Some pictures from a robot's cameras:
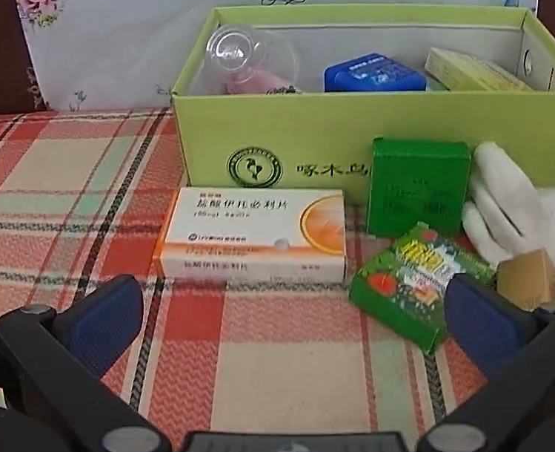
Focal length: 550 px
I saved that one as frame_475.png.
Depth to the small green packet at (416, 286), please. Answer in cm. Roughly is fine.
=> 29 centimeters
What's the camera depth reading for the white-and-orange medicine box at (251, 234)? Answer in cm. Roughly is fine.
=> 33 centimeters
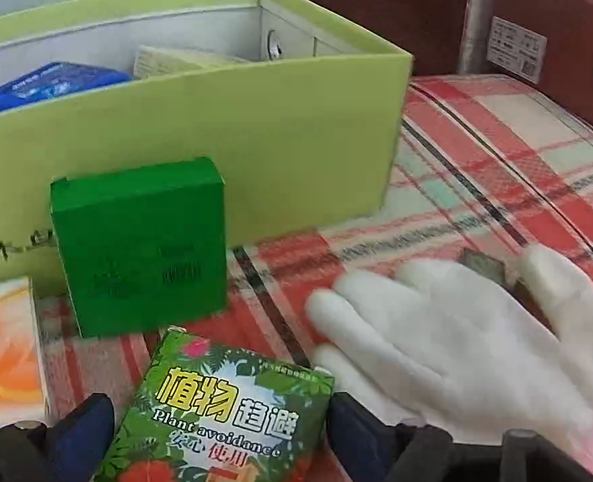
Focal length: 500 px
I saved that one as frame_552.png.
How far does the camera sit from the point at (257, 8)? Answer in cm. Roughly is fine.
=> 31 centimeters
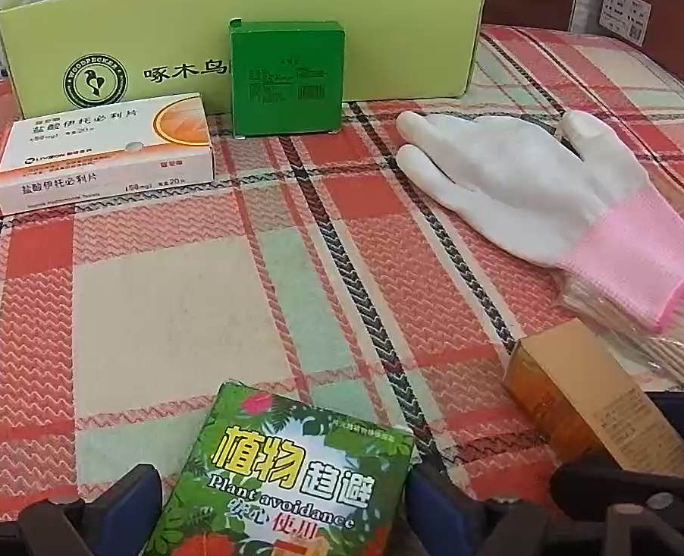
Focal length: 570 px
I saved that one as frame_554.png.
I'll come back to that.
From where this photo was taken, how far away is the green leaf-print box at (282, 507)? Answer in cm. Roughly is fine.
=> 14 centimeters
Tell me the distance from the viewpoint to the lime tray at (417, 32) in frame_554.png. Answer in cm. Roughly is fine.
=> 31 centimeters
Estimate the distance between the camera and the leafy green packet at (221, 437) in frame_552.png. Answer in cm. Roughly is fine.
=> 13 centimeters
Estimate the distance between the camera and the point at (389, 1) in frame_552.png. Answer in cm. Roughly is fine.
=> 38 centimeters
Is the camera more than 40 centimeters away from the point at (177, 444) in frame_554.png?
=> no
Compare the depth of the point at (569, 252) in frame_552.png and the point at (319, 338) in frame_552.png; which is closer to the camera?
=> the point at (319, 338) in frame_552.png
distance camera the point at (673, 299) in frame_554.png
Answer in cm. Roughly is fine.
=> 21 centimeters
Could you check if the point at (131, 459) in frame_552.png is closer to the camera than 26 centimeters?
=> yes
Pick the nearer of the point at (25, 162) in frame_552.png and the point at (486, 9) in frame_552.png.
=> the point at (25, 162) in frame_552.png
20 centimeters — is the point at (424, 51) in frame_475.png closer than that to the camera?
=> no
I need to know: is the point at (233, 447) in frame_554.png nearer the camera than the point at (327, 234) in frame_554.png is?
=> yes
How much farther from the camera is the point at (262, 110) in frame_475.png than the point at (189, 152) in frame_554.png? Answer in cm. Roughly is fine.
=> 7 centimeters
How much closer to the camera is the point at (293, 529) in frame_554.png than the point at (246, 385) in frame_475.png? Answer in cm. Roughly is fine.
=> 15 centimeters
